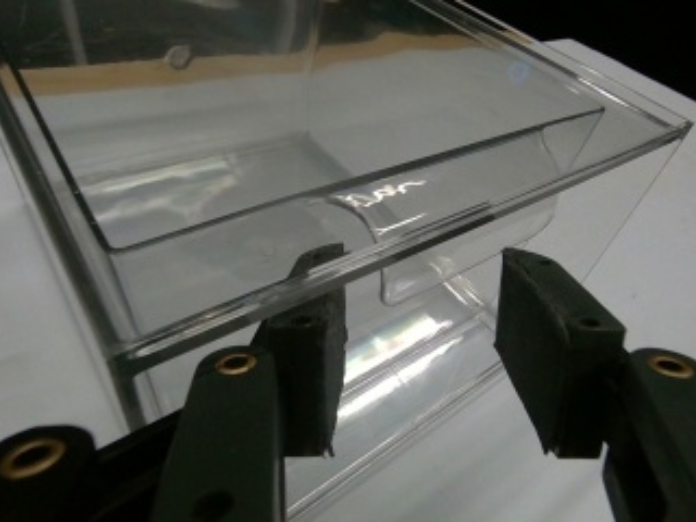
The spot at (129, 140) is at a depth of 249 millimetres.
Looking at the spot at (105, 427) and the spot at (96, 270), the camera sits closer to the spot at (96, 270).
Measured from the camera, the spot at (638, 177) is 138 millimetres away.
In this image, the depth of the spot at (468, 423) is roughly 179 millimetres.
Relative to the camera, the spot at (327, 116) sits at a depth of 279 millimetres.
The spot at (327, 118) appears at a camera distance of 279 millimetres.
